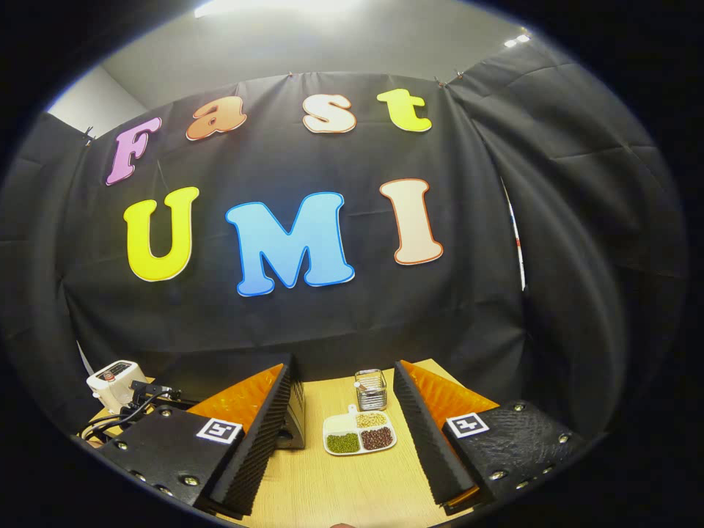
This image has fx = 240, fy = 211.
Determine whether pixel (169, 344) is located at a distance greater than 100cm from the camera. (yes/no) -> No
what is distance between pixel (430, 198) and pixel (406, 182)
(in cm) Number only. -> 10.4
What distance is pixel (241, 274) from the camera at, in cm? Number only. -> 64.8
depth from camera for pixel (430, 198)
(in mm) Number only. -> 743
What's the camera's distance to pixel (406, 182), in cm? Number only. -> 72.6
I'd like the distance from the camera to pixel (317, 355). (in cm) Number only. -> 70.0
